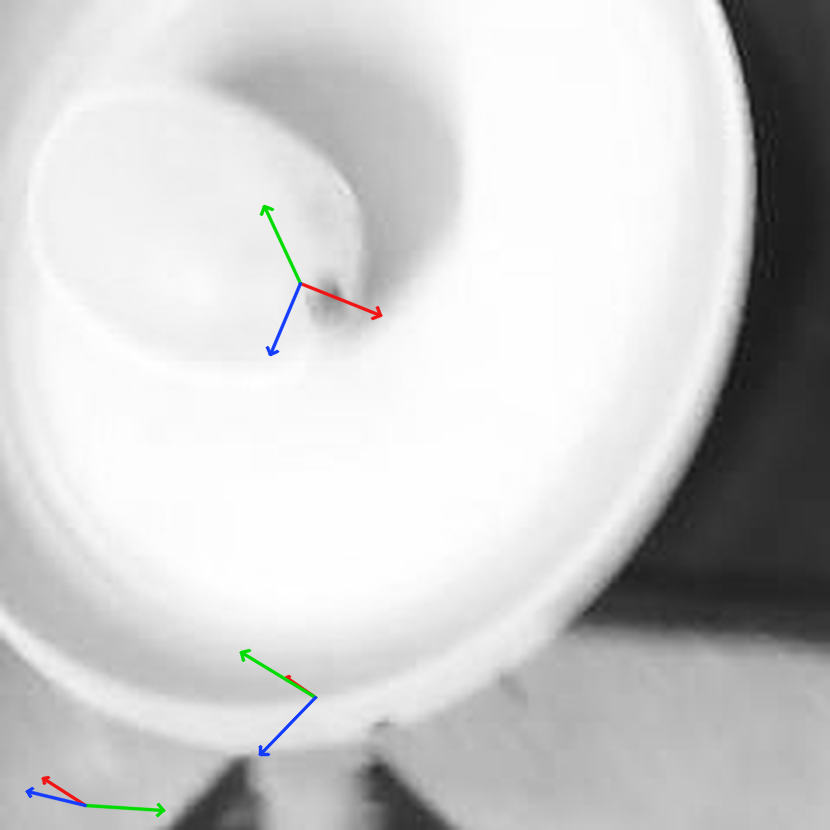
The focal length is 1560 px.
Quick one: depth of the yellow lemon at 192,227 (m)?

Estimated at 0.284 m.

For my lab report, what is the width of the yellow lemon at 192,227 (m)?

Roughly 0.066 m.

